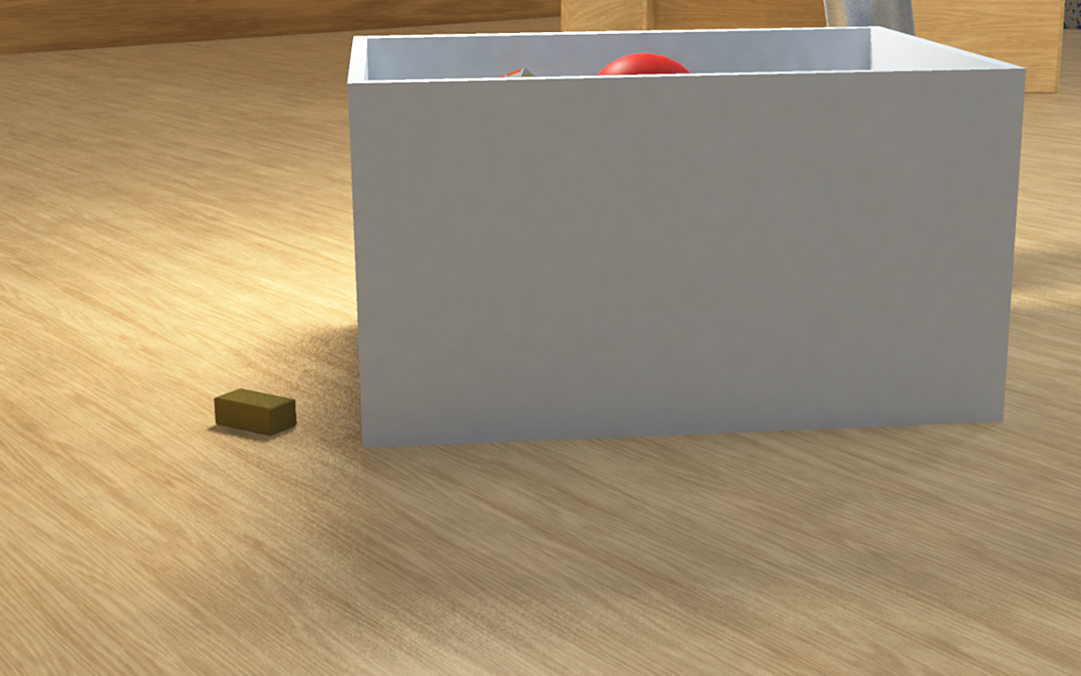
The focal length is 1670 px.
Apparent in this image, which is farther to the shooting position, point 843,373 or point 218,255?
point 218,255

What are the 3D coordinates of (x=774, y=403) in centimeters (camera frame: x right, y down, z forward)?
(14.4, 4.0, 102.8)

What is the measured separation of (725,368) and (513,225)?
0.521 feet

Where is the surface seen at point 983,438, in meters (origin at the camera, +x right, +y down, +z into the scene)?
(0.270, 0.061, 1.015)

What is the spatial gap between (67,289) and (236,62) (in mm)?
1866

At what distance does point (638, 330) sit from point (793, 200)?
121 millimetres

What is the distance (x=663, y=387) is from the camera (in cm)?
101.8

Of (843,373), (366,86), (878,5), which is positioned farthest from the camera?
(878,5)

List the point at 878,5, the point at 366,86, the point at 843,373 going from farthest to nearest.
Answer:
the point at 878,5 → the point at 843,373 → the point at 366,86

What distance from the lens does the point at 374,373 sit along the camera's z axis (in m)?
0.998

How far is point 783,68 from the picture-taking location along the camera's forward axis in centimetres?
126.8

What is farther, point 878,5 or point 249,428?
point 878,5

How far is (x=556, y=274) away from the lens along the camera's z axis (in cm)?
99.3

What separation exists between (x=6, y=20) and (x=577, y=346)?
2725mm

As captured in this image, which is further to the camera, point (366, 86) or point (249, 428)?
point (249, 428)

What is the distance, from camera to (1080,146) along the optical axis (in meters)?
2.104

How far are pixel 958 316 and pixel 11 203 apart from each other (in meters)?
1.149

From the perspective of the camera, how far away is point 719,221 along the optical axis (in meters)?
0.994

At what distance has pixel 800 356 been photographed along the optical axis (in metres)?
1.021

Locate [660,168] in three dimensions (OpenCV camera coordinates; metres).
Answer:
(0.071, -0.100, 0.982)

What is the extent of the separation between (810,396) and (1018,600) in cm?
26.4

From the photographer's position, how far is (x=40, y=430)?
1.049m

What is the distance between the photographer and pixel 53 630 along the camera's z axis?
30.17 inches
